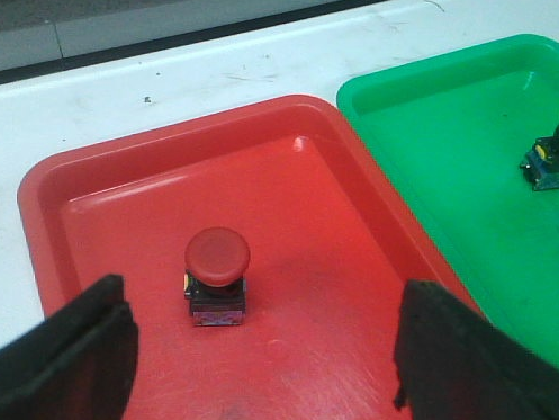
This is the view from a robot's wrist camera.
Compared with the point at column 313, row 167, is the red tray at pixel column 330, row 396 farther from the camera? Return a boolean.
False
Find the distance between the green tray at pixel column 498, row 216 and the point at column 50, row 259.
34.5 centimetres.
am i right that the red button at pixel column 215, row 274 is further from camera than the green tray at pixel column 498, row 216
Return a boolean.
False
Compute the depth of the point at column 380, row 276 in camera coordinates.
41.3 centimetres.
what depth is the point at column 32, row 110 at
47.7 centimetres.
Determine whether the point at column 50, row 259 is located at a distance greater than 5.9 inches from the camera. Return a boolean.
True
